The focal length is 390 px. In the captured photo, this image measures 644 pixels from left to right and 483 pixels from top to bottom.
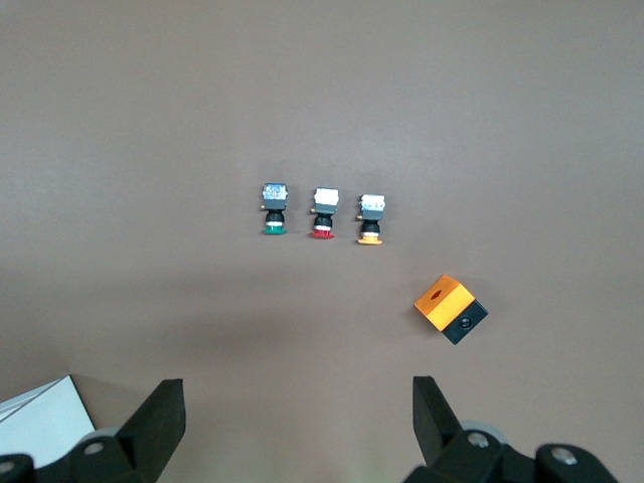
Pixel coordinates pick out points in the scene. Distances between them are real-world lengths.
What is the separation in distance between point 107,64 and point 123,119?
85mm

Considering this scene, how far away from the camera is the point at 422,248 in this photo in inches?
25.30

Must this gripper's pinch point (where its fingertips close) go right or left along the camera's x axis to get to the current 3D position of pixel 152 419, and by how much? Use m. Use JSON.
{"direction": "left", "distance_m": 0.044}

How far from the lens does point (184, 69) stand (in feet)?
1.974

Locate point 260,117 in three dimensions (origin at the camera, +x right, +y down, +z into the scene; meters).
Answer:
(-0.102, -0.199, 0.613)

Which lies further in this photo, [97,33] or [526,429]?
[526,429]

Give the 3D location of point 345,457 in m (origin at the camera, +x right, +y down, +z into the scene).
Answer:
(0.037, 0.375, 0.677)

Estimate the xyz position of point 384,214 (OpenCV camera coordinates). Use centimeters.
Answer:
(9.8, -4.6, 63.5)

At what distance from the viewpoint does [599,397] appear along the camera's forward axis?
680 mm

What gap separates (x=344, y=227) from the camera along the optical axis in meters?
0.636

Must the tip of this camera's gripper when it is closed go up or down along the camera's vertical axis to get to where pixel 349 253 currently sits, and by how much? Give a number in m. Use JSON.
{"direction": "up", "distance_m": 0.043}

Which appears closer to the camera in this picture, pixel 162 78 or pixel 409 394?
pixel 162 78

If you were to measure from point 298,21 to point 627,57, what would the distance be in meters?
0.526

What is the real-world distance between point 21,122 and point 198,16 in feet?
1.055

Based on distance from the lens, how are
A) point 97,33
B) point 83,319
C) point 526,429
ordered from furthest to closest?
point 526,429 > point 83,319 > point 97,33

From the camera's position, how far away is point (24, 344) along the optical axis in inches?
25.09

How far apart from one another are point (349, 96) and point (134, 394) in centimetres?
60.9

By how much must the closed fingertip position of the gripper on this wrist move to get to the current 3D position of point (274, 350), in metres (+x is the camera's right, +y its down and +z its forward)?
(-0.074, 0.121, 0.489)

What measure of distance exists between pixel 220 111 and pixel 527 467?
61.5 centimetres

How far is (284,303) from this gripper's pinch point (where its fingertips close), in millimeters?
487

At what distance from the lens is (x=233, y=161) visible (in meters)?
0.620

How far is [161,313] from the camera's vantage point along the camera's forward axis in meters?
0.641

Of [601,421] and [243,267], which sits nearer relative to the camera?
[243,267]

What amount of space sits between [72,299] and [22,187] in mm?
193

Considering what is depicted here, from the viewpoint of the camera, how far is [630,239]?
650 millimetres

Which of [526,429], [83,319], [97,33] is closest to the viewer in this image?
[97,33]

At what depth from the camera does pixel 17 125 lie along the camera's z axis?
60.2cm
